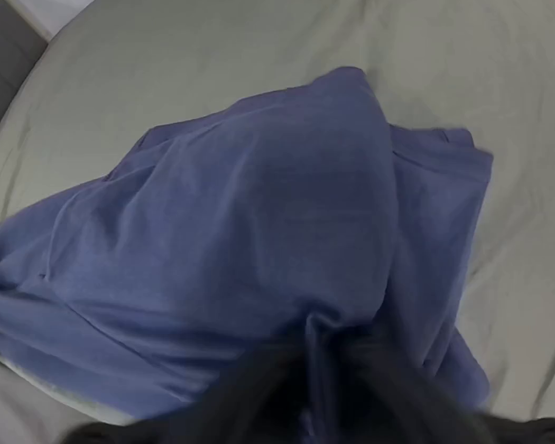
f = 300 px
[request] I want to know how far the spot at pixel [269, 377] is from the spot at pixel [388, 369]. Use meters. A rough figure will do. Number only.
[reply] 0.03
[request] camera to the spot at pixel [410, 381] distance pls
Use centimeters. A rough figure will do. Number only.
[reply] 6
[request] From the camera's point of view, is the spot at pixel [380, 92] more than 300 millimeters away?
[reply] Nope
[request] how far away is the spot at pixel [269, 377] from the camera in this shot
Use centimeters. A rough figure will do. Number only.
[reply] 7
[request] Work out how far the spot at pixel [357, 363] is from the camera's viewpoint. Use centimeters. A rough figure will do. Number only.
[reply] 8
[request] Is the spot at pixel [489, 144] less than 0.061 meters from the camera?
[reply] Nope
